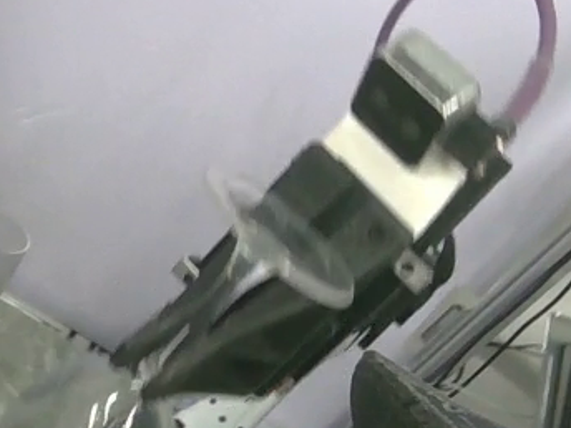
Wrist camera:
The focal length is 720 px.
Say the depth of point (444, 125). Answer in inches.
I'd estimate 11.4 in.
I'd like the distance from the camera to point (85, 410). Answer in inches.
10.3 in or so.
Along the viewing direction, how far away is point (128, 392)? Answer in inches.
Maybe 10.1 in.
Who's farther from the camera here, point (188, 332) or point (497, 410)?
That would be point (497, 410).
